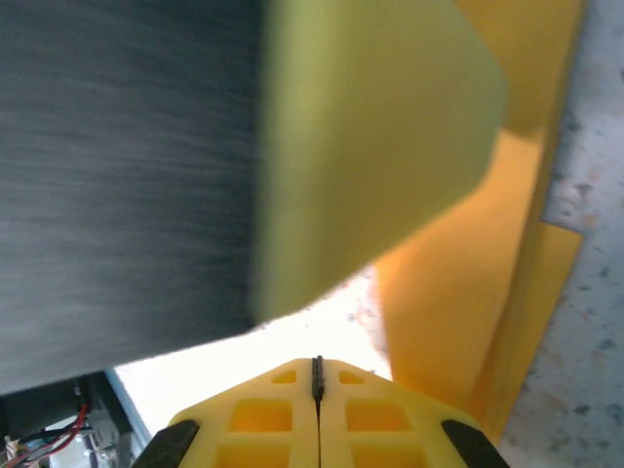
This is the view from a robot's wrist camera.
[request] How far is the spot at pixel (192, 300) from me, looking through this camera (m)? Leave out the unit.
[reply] 0.035
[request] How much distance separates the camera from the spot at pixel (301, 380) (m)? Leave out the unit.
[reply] 0.078
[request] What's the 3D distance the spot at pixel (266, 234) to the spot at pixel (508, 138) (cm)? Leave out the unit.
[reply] 5.5
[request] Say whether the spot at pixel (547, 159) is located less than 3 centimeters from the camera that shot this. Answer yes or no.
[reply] No.
